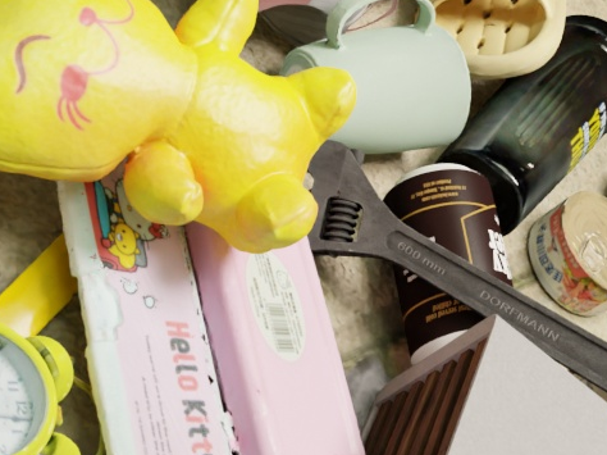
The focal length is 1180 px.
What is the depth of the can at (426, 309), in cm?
73.6
